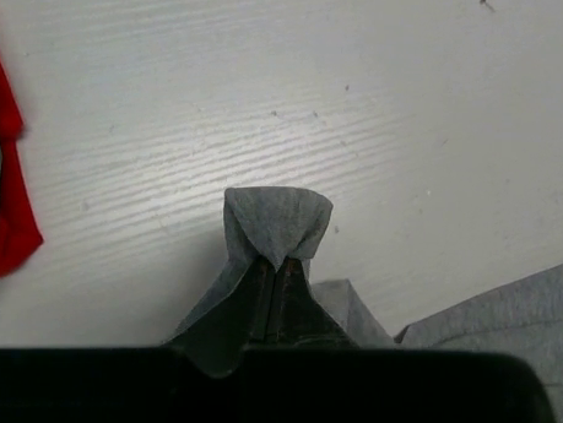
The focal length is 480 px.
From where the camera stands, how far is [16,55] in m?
0.203

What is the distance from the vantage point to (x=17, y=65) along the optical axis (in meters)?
0.203

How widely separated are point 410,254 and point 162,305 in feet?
0.382

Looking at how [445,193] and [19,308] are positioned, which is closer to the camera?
[19,308]

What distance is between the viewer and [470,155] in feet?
0.778

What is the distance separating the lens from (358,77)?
22.9cm

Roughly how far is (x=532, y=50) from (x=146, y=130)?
0.199 metres

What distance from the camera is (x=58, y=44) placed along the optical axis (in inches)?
8.12

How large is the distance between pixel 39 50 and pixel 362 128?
0.475 feet

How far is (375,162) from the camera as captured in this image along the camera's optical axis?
0.749ft

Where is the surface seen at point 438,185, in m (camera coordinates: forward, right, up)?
(0.233, 0.077, 0.013)

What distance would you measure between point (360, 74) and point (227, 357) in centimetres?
18.3

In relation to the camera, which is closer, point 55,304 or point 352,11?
point 55,304

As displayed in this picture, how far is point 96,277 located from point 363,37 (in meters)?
0.164

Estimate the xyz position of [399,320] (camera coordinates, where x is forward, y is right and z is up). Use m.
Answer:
(0.226, 0.056, -0.052)

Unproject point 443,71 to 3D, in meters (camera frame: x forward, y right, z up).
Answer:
(0.237, 0.081, 0.069)

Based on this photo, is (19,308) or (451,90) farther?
(451,90)

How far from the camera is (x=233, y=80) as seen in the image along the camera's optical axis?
21.8 centimetres

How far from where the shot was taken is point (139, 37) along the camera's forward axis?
0.212m

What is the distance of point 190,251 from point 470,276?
0.135 m

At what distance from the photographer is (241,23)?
0.220 meters
